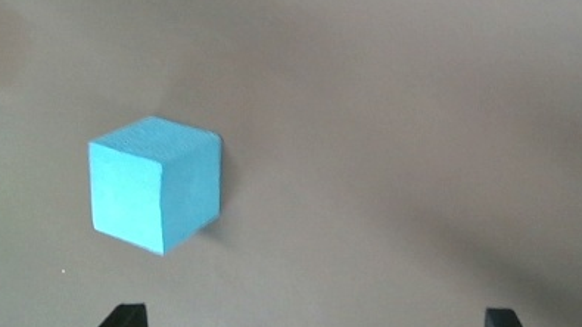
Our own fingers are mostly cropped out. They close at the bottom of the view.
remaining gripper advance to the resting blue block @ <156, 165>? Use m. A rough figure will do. 0.18
